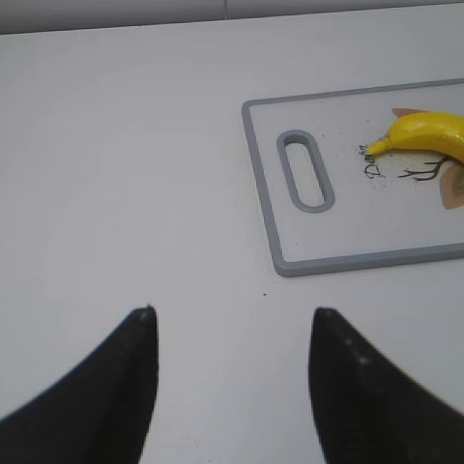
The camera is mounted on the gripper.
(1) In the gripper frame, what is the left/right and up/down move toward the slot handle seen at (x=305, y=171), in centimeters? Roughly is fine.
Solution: Right by 7 cm, then down by 5 cm.
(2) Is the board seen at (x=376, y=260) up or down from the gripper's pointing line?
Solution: Down.
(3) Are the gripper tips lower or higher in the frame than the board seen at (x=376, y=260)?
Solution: Lower.
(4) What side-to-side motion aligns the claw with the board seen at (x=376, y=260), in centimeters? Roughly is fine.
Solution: Right by 12 cm.
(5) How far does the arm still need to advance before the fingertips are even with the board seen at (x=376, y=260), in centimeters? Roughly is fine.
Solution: Approx. 25 cm.
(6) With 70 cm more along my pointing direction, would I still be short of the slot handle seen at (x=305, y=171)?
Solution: No.
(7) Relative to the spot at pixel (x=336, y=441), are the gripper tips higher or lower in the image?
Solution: Higher.
